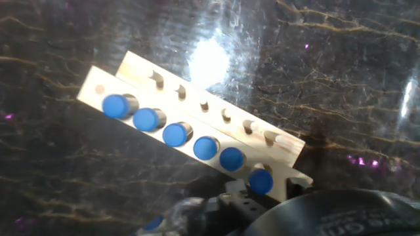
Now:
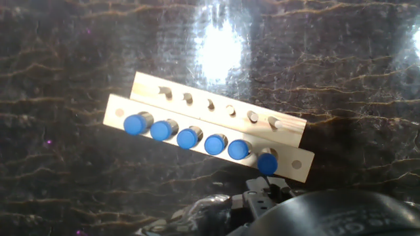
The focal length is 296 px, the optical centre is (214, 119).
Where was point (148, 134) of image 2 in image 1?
[129, 121]
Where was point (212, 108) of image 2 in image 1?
[205, 109]
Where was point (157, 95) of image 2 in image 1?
[146, 80]
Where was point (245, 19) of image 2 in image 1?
[259, 20]
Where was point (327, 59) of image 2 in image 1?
[337, 82]
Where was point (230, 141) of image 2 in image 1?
[223, 148]
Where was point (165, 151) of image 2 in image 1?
[142, 146]
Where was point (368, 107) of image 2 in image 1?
[370, 141]
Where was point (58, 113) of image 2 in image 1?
[26, 79]
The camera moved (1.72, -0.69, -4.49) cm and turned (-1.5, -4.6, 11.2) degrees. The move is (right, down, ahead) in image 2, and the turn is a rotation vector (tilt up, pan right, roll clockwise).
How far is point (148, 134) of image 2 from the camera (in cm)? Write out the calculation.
In image 1: (129, 121)
Lens distortion: small
With the camera's turn undone = (129, 121) rotated by (1.5, 4.6, -11.2) degrees = (155, 127)
Parallax in x = 155 - 148 = 7 px, too small to triangulate
Depth by eye: about 33.8 cm
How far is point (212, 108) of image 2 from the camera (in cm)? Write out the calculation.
In image 1: (205, 109)
Lens distortion: small
With the camera's turn undone = (205, 109) rotated by (1.5, 4.6, -11.2) degrees = (226, 101)
Parallax in x = 226 - 212 = 14 px
Pixels from centre = 226 - 214 = 12 px
Depth = (focal length * move right - pixels from centre * move ahead) / parallax = (296 * 1.72 - 12 * (-4.49)) / 14 = (509.12 - (-53.88)) / 14 = 563 / 14 = 40.2 cm
